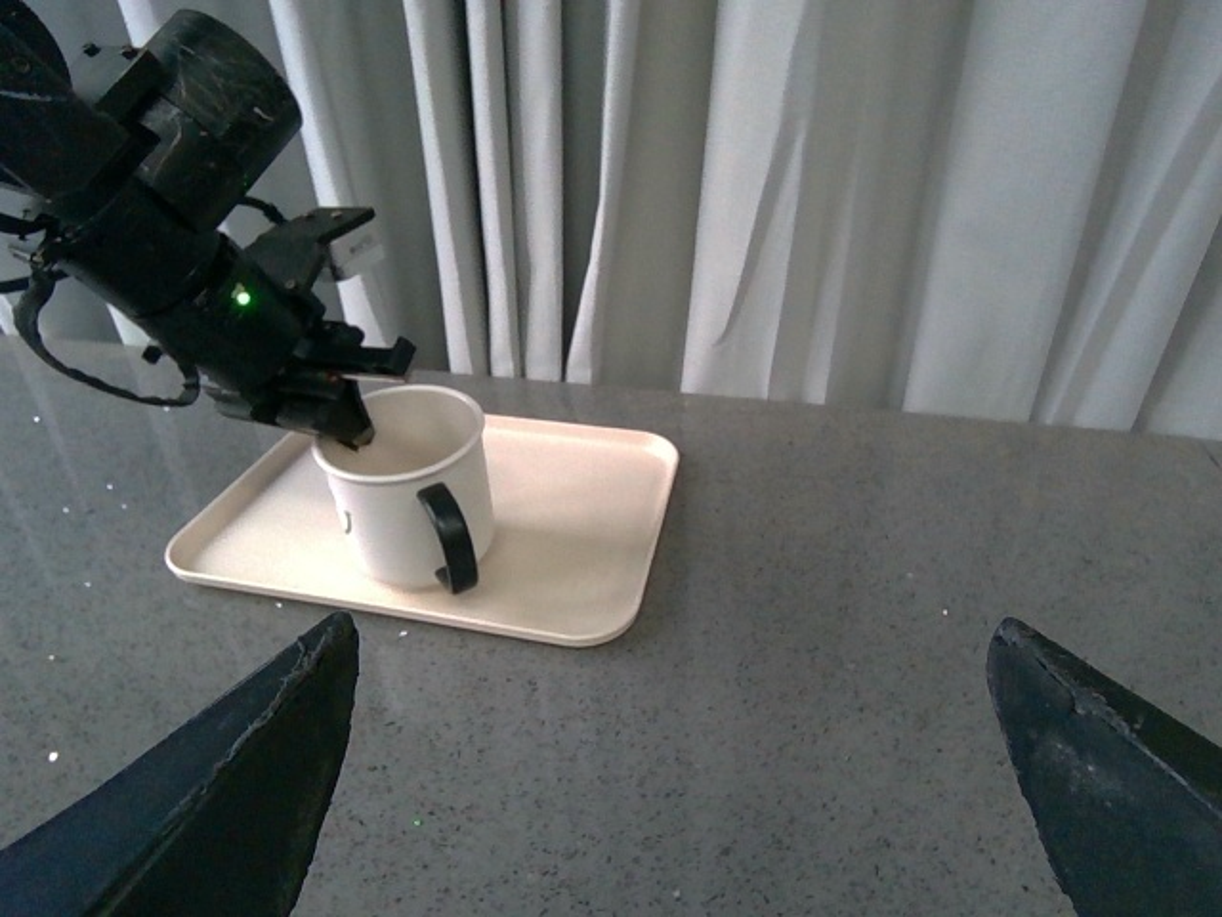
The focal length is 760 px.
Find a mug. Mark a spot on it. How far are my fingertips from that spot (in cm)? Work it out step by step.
Where the fingertips would meet: at (671, 638), depth: about 10.0 cm
Mug: at (413, 497), depth: about 40.5 cm
Forward = object depth - fingertip depth = 40.5 - 10.0 = 30.5 cm
Right of the fingertips: about -11.3 cm
Down from the fingertips: about -0.6 cm
Total distance = sqrt(forward^2 + right^2 + down^2) = sqrt(30.5^2 + (-11.3)^2 + (-0.6)^2) = 32.5 cm
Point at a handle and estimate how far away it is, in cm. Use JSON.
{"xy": [461, 574], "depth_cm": 41.9}
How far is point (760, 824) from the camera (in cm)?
33.3
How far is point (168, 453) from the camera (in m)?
0.598
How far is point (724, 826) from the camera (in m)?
0.332
